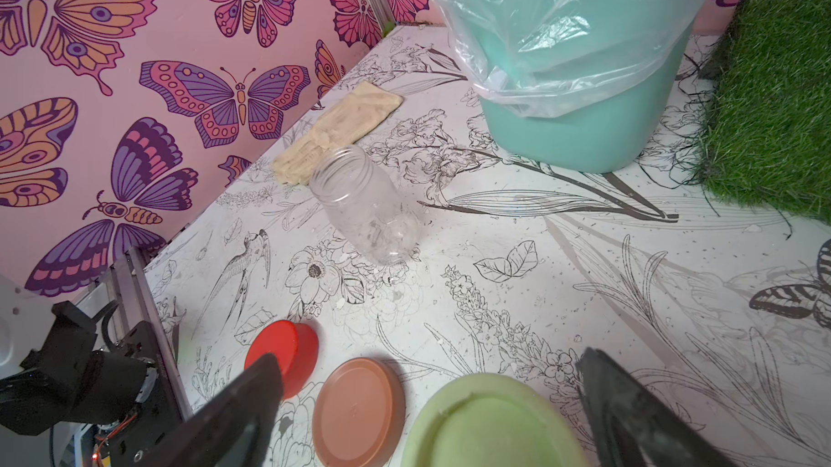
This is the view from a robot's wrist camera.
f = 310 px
**Which side of the frame should the arm head for if it wants to avoid the teal bin @ (594,139): left or right?**
left

**If I rotate the picture 90 degrees clockwise, is the gripper below or above the jar @ (369,213)?**
below

